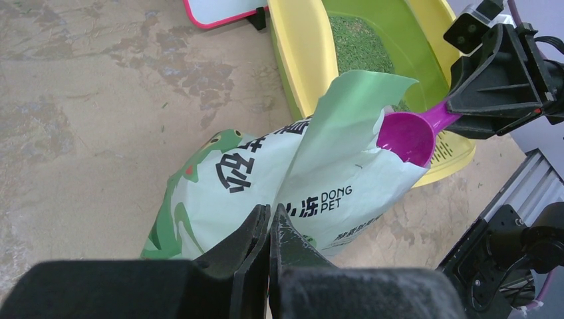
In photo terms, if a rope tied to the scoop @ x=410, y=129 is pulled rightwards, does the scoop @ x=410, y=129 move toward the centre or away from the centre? away from the centre
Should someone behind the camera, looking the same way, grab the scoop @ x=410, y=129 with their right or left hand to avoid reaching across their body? right
